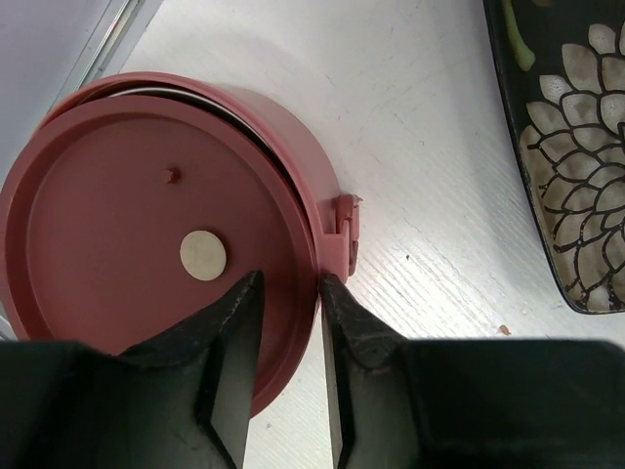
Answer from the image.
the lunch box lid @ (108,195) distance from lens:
169 millimeters
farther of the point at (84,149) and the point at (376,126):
the point at (376,126)
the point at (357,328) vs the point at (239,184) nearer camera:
the point at (357,328)
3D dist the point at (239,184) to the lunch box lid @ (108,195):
62 millimeters
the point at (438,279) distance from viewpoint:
209 millimeters
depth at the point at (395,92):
186 millimeters
